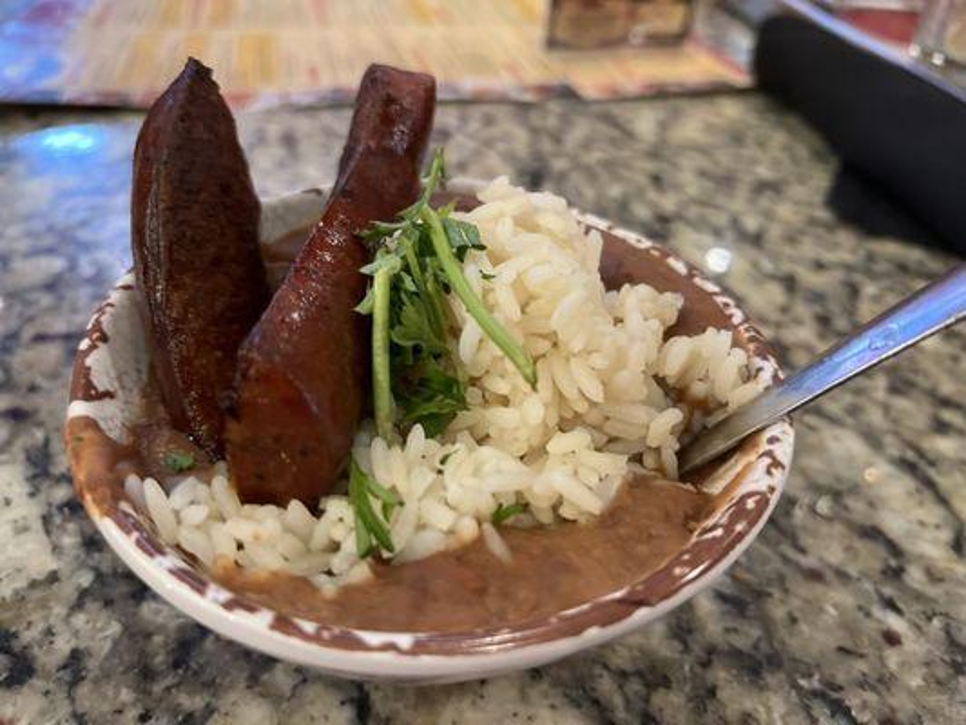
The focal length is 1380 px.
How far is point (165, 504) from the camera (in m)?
0.248
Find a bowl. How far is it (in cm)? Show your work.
Location: (414, 653)
Edges: (77, 484), (778, 495)
Size in pixels = sqrt((778 - 77)^2 + (495 - 484)^2) = 701 px
Physical size ≈ 12.2 cm
Depth = focal length * physical size / size in pixels = 1380 * 12.2 / 701 = 24.0 cm
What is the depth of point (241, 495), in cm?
25.4
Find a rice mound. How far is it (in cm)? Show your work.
Location: (501, 417)
Edges: (207, 564), (724, 330)
Size in pixels = sqrt((724 - 207)^2 + (564 - 330)^2) = 567 px
Physical size ≈ 10.9 cm
Depth = focal length * physical size / size in pixels = 1380 * 10.9 / 567 = 26.5 cm
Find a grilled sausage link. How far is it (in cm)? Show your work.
Location: (321, 305)
Edges: (263, 501), (405, 73)
Size in pixels = sqrt((405 - 263)^2 + (501 - 73)^2) = 451 px
Physical size ≈ 8.2 cm
Depth = focal length * physical size / size in pixels = 1380 * 8.2 / 451 = 25.1 cm
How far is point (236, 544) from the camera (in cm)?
24.5
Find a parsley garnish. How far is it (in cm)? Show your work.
Location: (417, 338)
Edges: (385, 551), (439, 149)
Size in pixels = sqrt((439 - 385)^2 + (551 - 149)^2) = 406 px
Physical size ≈ 7.8 cm
Depth = focal length * physical size / size in pixels = 1380 * 7.8 / 406 = 26.5 cm
